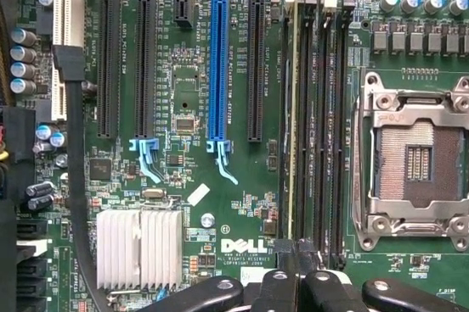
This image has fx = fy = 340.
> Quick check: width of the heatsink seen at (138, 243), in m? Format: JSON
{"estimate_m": 0.045}
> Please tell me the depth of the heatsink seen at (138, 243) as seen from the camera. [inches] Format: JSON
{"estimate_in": 7.2}
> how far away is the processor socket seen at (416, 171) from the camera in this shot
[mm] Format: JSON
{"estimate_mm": 193}
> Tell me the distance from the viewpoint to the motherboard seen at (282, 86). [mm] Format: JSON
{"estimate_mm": 189}
